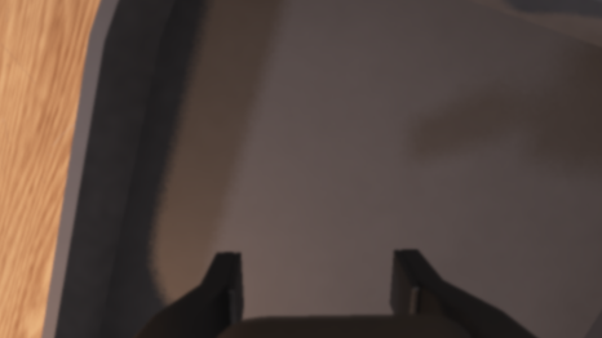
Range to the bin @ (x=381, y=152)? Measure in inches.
~8.9 in
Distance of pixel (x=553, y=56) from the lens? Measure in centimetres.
~21.6 cm
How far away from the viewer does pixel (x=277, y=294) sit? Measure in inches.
~9.8 in
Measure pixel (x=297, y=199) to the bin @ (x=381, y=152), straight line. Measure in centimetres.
~4.9 cm
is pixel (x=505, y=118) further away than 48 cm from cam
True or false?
False
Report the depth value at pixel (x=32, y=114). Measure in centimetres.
~21.8 cm
